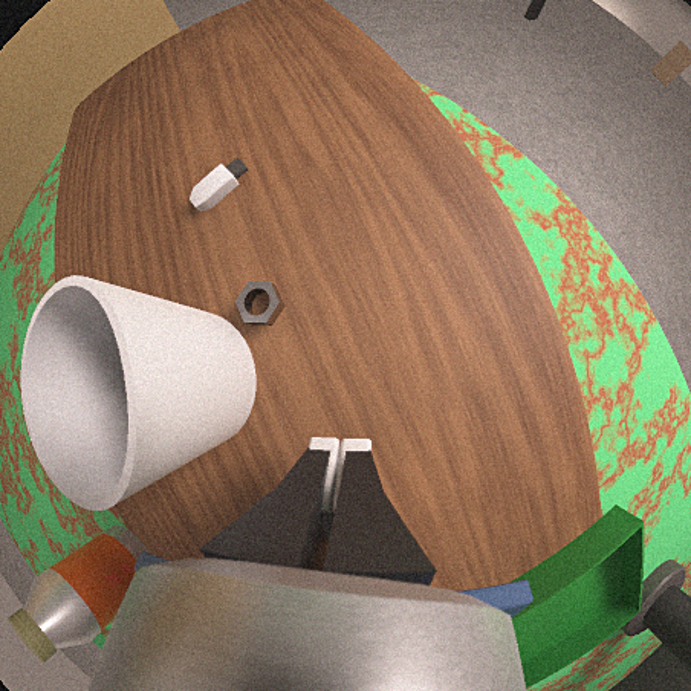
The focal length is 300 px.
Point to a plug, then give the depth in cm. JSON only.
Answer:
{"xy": [217, 185], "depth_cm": 13.9}

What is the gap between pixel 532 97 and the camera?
0.76 m

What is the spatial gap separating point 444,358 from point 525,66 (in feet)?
5.30

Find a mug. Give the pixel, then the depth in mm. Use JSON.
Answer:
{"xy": [164, 386], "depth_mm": 71}

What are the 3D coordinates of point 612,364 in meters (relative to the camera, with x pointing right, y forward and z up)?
(0.158, 0.129, -0.008)

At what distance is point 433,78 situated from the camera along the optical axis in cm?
78.6

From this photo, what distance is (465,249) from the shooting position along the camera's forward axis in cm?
13.8

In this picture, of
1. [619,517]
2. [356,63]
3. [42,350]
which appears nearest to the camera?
[42,350]

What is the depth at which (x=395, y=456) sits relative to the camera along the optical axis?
0.444 ft

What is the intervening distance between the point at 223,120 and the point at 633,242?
50.72 inches

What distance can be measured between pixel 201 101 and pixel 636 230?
1354mm

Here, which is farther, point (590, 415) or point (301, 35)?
point (301, 35)

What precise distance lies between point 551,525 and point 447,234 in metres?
0.18

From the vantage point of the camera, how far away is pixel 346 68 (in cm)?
14.9

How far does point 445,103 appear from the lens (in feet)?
0.47

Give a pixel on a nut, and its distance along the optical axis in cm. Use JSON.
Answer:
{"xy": [248, 303], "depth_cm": 13.9}

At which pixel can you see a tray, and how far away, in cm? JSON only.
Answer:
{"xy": [581, 596], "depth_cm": 11.5}

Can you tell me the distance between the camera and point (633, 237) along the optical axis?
702 millimetres

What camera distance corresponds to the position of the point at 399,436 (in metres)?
0.14

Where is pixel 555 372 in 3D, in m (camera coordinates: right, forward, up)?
(0.110, 0.131, -0.013)
